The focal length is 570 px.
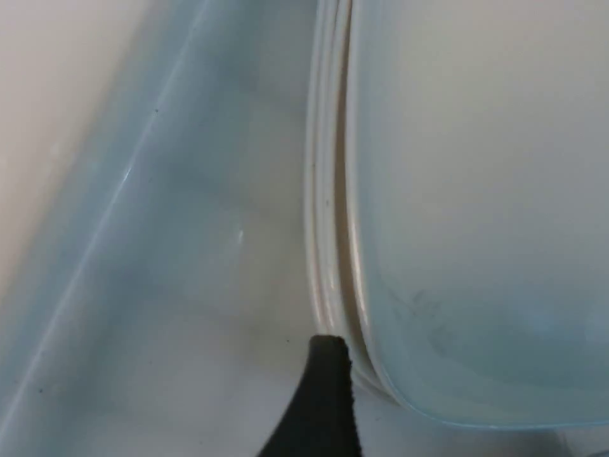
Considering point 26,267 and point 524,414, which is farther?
point 524,414

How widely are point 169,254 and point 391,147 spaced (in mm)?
80

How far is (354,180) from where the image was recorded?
0.559 feet

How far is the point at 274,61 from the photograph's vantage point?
20.4cm

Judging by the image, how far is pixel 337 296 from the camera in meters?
0.173

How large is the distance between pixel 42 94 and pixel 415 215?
4.81 inches

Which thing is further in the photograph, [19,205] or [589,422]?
[589,422]

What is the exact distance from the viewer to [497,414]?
0.646ft

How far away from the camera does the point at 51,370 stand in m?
0.170

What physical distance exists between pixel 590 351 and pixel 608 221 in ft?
0.169

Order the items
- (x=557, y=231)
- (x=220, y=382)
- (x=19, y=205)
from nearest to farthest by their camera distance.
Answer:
(x=19, y=205) < (x=220, y=382) < (x=557, y=231)

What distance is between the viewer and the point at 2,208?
166 millimetres

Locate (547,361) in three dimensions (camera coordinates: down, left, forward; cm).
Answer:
(4.9, -8.9, 21.4)

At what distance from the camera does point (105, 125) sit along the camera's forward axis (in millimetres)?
179

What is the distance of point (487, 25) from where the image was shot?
20.7 centimetres

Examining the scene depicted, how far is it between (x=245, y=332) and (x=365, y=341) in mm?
45

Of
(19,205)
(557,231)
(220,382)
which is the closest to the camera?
(19,205)

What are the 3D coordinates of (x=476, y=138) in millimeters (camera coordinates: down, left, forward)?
(-32, -60, 203)

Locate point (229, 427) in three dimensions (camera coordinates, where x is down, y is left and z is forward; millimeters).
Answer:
(68, 26, 193)

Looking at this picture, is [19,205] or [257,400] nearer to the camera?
[19,205]

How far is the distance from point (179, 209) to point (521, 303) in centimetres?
12.6

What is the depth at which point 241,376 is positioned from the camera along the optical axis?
0.196 meters

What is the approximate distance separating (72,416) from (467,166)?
5.99 inches
